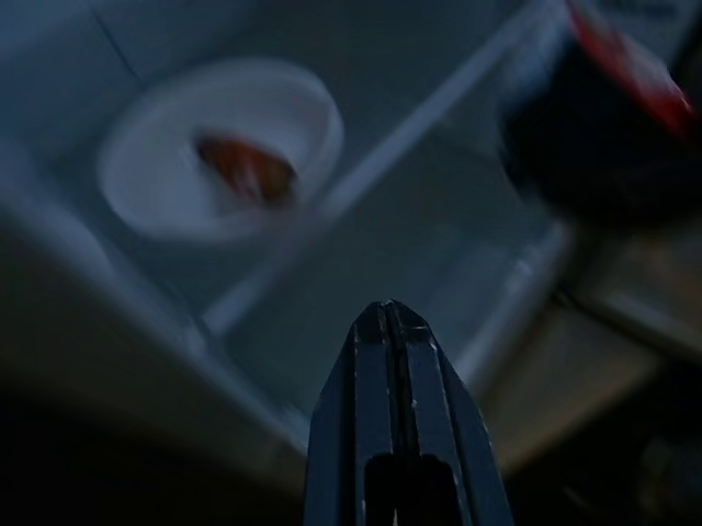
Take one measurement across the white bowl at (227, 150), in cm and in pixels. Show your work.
True span ~ 15.1 cm
Edges: (112, 209), (331, 99)
Span in pixels = sqrt((331 - 112)**2 + (209 - 99)**2) = 245 px
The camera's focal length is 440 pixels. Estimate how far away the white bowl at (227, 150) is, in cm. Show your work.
Distance = focal length * true span / span in pixels = 440 * 15.1 / 245 = 27.1 cm
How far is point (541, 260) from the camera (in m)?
0.52
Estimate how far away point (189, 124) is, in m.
0.30
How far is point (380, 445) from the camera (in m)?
0.07
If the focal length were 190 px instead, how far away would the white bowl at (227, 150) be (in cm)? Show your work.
Distance = focal length * true span / span in pixels = 190 * 15.1 / 245 = 11.7 cm
